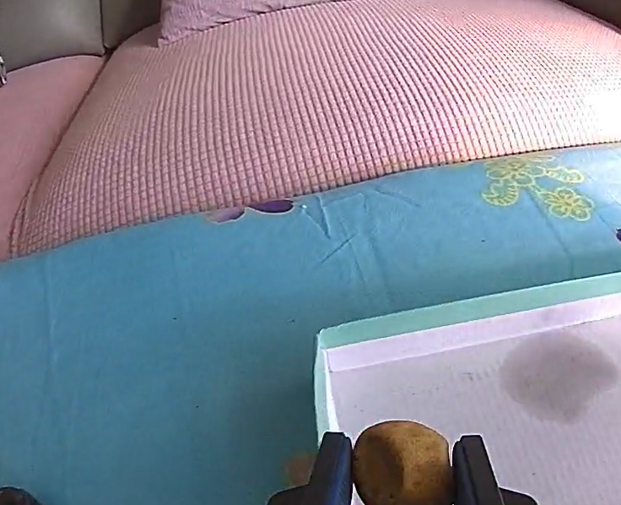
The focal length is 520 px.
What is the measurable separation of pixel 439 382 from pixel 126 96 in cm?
44.9

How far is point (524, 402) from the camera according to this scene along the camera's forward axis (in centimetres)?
21.5

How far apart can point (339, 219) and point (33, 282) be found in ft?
0.690

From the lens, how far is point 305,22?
57.5 centimetres

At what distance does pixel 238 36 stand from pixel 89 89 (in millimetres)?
281

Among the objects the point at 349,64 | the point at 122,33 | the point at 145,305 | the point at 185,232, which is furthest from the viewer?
the point at 122,33

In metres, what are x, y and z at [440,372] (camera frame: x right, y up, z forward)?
(0.061, -0.056, 0.233)

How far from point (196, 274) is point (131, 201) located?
0.134 metres

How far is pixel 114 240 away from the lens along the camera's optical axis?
1.095ft

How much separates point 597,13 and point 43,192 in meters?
0.722

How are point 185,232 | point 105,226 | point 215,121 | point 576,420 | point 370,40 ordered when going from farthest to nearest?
point 370,40
point 215,121
point 105,226
point 185,232
point 576,420

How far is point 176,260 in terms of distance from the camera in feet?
1.021

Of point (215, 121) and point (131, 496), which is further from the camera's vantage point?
point (215, 121)

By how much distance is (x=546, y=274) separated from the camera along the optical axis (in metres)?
0.270

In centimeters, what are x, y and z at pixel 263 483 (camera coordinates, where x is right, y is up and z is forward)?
(-2.3, -9.9, 20.8)

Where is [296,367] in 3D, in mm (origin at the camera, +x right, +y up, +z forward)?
(-7, -56, 250)

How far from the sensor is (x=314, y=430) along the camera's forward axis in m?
0.225

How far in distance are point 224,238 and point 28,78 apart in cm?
59.0

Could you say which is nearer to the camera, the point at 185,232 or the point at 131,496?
the point at 131,496

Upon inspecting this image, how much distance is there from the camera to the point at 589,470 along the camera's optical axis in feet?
0.606

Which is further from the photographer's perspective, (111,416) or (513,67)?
(513,67)

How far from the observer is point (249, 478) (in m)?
0.211

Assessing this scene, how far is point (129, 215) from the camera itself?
1.280 ft
